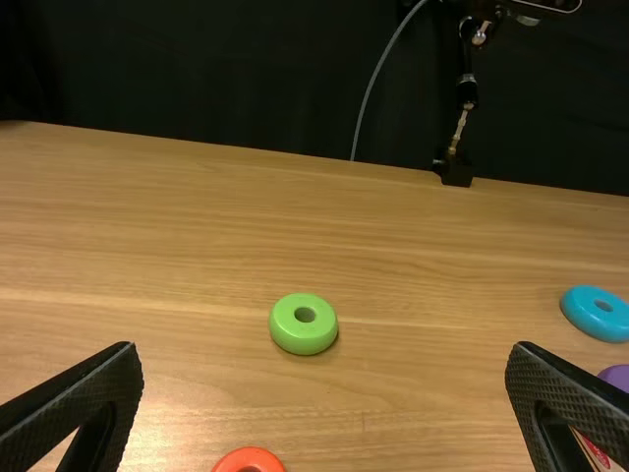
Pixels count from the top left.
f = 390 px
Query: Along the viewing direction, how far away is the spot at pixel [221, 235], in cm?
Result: ~39.3 cm
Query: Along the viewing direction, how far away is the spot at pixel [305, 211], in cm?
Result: ~46.0 cm
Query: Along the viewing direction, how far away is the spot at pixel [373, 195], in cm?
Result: ~52.5 cm
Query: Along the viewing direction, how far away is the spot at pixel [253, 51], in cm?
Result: ~58.0 cm
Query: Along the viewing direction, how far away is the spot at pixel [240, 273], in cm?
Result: ~34.8 cm
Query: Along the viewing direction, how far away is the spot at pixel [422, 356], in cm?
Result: ~29.8 cm
